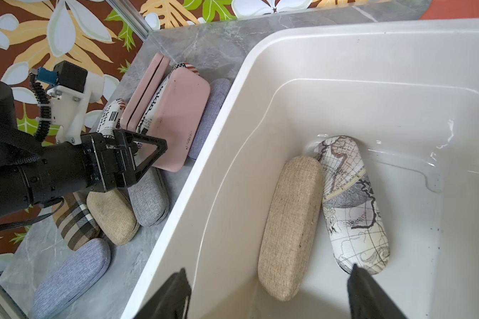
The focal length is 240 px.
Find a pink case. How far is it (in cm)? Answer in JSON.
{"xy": [187, 89], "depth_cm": 41.6}
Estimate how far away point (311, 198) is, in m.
0.280
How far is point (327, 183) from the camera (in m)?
0.297
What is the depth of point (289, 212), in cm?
28.5
